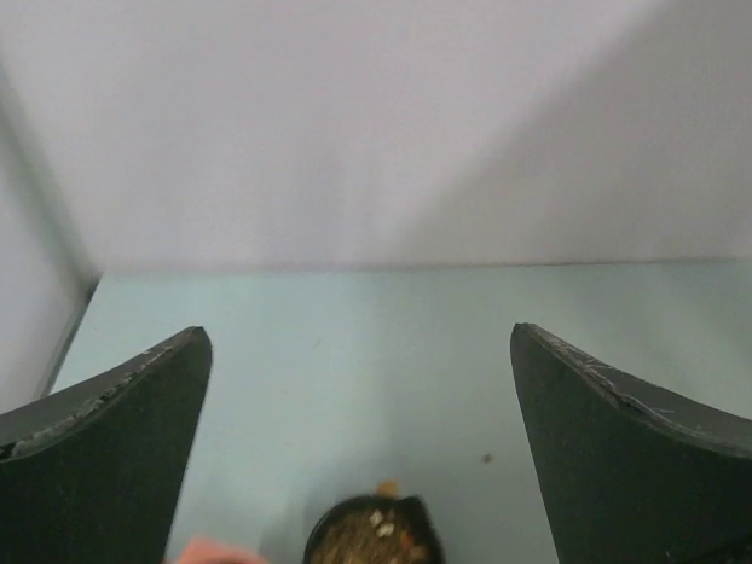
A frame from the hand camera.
I want to know the distance between the gripper fingertips and the spot located at (376, 540). Measure in cm. 41.2 cm away.
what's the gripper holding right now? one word nothing
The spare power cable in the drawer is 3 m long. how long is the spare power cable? 3 m
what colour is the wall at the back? white or light grey
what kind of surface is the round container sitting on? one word table
